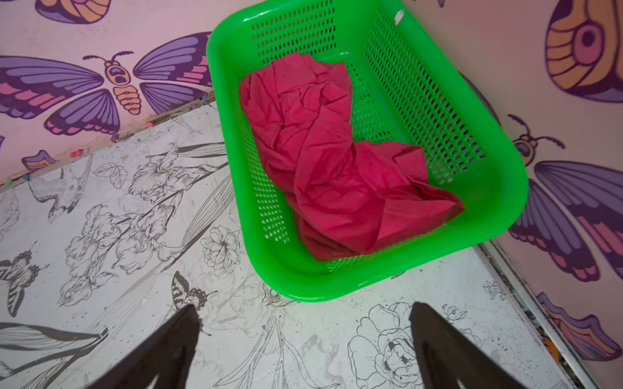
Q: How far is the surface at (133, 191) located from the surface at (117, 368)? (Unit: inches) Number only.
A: 14.2
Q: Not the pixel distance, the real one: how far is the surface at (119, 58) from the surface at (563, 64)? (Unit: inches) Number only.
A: 20.1
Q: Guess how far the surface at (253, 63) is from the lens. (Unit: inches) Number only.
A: 14.1
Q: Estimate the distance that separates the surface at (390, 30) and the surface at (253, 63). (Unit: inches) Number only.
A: 8.3
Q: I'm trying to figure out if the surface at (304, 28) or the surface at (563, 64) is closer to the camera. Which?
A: surface at (563, 64)
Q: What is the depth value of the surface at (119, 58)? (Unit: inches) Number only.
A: 12.4
